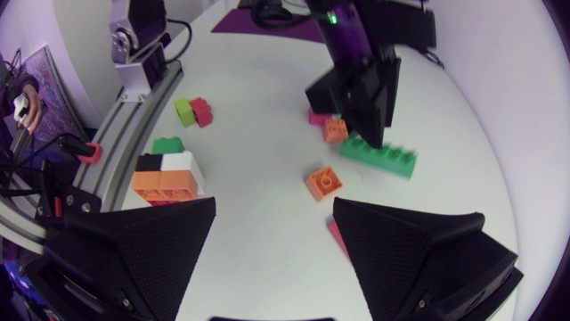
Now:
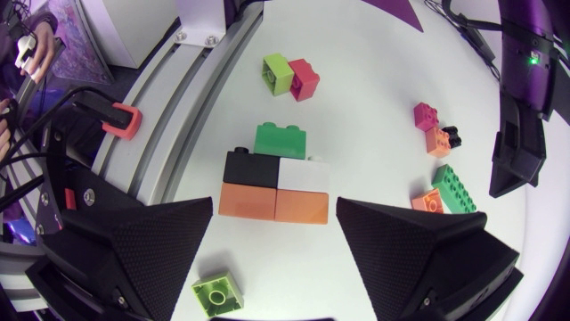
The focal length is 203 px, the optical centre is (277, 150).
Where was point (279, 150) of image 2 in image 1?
[165, 150]
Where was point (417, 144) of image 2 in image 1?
[312, 137]
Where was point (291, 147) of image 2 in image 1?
[172, 148]
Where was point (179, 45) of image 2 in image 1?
[124, 103]
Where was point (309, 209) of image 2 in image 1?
[178, 180]
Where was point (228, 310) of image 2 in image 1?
hidden
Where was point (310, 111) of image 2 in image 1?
[210, 133]
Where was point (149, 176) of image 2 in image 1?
[104, 182]
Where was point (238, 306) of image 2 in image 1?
hidden
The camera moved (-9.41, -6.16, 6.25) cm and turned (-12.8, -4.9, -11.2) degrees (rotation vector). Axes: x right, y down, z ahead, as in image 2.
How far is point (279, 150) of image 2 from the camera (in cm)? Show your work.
Same point in image 1: (165, 150)
Lens distortion: too large to triangulate
Depth by eye ≈ 12.4 cm
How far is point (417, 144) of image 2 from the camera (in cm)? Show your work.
Same point in image 1: (312, 137)
Lens distortion: too large to triangulate
Depth by eye ≈ 21.3 cm
